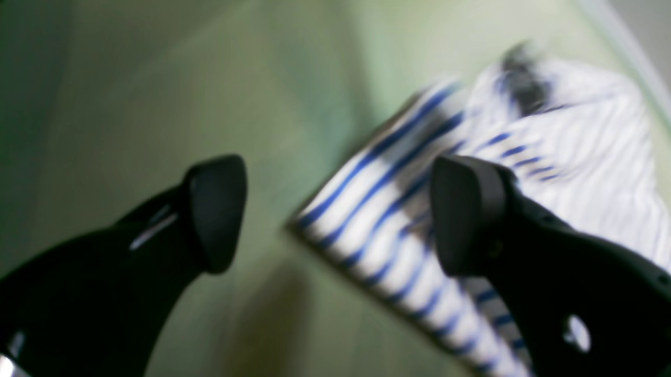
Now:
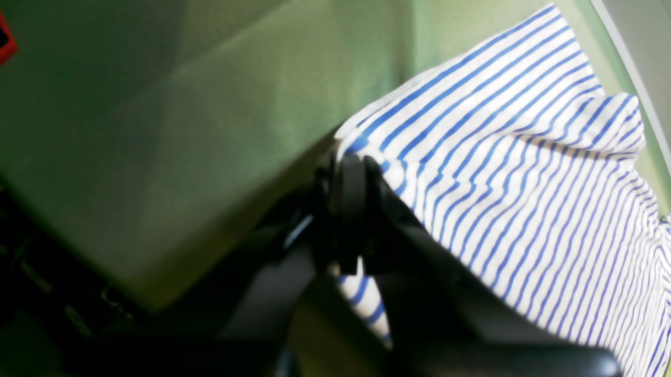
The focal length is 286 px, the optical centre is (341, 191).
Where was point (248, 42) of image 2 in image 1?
[148, 70]
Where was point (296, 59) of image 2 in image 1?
[215, 82]
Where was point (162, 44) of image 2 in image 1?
[28, 88]
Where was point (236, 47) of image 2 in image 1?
[131, 77]
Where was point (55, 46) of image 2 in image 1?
out of view
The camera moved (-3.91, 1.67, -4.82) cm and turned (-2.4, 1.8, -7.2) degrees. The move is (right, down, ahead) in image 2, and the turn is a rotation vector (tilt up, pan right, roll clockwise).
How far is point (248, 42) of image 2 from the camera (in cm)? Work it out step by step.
In image 1: (148, 70)
Lens distortion: small
With the camera's turn undone = (148, 70) rotated by (2.4, -1.8, 7.2) degrees = (149, 28)
Disparity in x = 149 - 248 = -99 px
Pixels from centre = 149 - 341 = -192 px
Depth = (focal length × move right - pixels from centre × move ahead) / disparity = (286 × (-3.91) - (-192) × (-4.82)) / (-99) = (-1118.26 - 925.44) / (-99) = -2043.7 / (-99) = 20.6 cm
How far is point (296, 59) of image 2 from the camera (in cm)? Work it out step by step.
In image 1: (215, 82)
Lens distortion: small
With the camera's turn undone = (215, 82) rotated by (2.4, -1.8, 7.2) degrees = (218, 50)
Disparity in x = 218 - 296 = -78 px
Pixels from centre = 218 - 341 = -123 px
Depth = (focal length × move right - pixels from centre × move ahead) / disparity = (286 × (-3.91) - (-123) × (-4.82)) / (-78) = (-1118.26 - 592.86) / (-78) = -1711.12 / (-78) = 21.9 cm
